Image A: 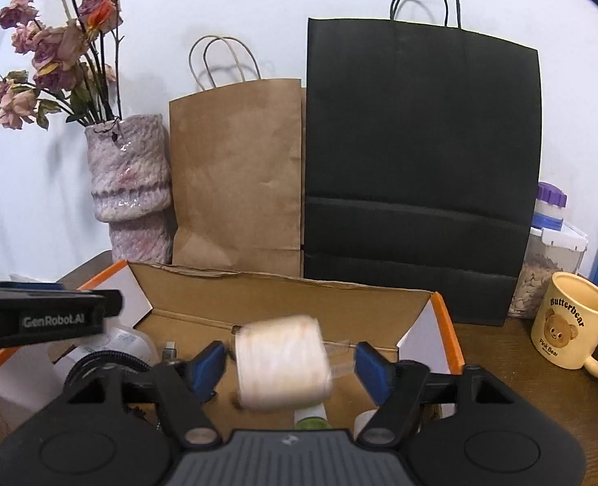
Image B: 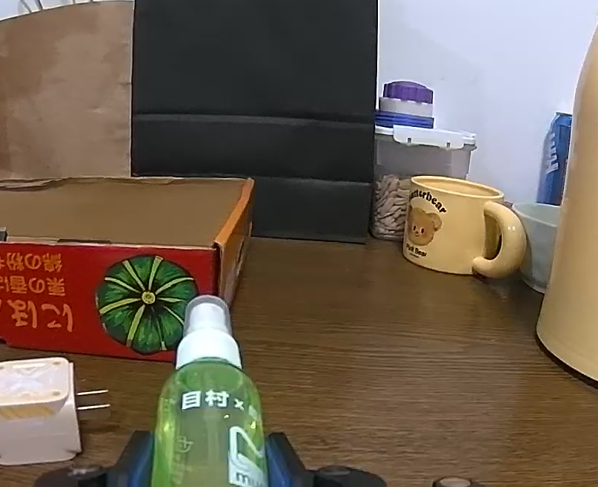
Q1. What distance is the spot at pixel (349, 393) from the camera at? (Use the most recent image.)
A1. 29.4 cm

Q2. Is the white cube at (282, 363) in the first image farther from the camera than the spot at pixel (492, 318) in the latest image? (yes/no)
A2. no

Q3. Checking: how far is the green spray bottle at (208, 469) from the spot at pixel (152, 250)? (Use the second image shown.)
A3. 19.1 cm

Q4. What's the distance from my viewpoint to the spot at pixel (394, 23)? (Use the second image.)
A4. 64.5 cm

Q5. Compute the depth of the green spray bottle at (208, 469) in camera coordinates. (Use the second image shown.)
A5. 11.0 cm

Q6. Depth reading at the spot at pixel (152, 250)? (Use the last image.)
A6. 28.7 cm

